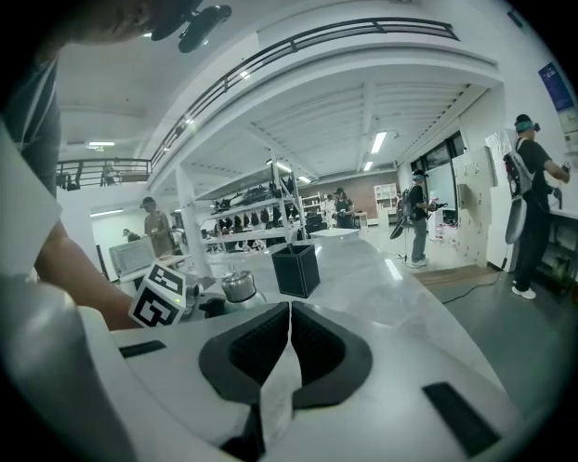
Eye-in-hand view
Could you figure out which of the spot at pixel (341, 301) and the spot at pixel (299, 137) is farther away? the spot at pixel (299, 137)
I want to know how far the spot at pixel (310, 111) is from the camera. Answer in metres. 1.96 meters
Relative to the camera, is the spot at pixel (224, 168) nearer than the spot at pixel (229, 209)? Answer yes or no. no
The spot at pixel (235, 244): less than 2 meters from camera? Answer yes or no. no
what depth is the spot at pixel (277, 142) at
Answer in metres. 2.91 meters
